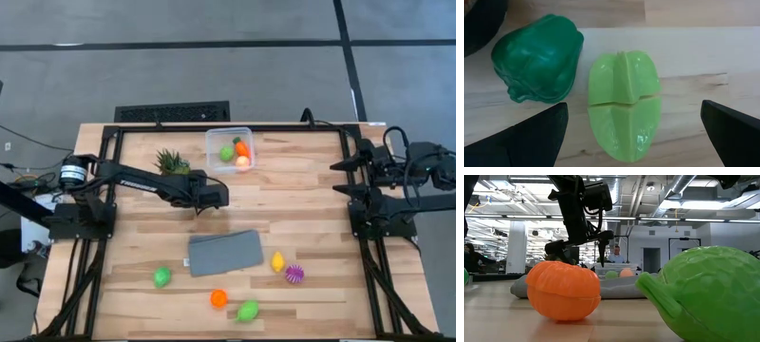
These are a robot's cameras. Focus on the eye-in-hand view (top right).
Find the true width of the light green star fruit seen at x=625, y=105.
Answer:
4.8 centimeters.
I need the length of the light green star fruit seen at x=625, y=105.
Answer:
7.4 centimeters.
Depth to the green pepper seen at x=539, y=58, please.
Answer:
10.0 centimeters.
